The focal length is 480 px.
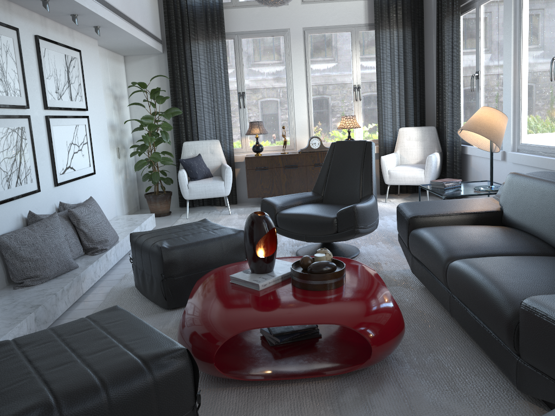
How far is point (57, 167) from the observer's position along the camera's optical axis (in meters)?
3.58

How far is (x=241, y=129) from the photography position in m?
5.95

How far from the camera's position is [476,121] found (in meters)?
3.38

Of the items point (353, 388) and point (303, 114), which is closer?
point (353, 388)

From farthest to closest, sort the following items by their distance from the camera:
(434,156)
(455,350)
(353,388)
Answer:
(434,156) → (455,350) → (353,388)

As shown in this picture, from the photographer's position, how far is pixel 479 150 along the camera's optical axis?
189 inches

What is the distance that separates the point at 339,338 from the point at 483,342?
616 millimetres

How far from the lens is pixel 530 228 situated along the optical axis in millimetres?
2539

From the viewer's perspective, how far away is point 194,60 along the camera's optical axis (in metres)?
5.71

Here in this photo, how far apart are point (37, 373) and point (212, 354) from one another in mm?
621

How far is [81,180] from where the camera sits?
4.05 m

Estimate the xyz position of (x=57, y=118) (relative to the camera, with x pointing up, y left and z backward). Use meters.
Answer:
(0.53, 1.67, -3.64)

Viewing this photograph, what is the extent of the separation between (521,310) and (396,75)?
15.1 feet

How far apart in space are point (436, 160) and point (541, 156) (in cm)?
154

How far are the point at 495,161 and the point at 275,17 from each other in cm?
302

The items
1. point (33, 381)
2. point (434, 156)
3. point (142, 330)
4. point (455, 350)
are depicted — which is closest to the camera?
point (33, 381)

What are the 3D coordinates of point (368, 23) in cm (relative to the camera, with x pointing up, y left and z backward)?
(199, -110, -580)

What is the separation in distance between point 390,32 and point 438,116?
113cm

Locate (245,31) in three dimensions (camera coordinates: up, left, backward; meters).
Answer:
(1.89, 0.38, -5.79)

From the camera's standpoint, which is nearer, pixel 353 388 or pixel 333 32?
pixel 353 388

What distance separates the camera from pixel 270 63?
19.2 ft

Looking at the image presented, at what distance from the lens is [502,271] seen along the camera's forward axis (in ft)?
6.37
